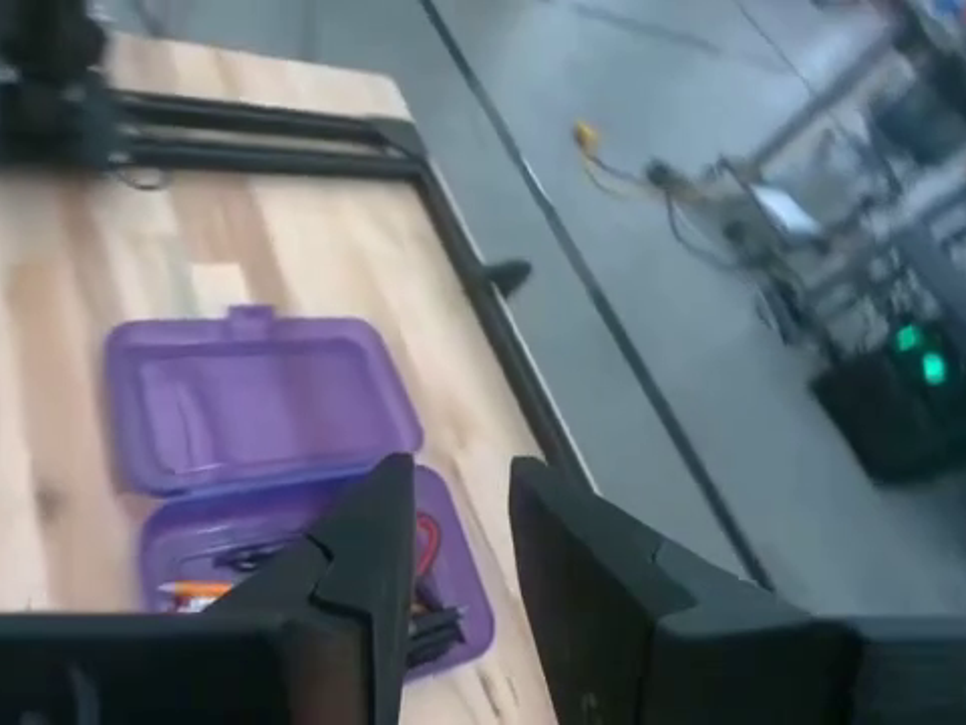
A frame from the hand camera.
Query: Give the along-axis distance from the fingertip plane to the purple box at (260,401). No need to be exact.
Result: 0.35 m
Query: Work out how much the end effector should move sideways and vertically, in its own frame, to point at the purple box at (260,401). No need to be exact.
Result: Left by 0.12 m, down by 0.14 m
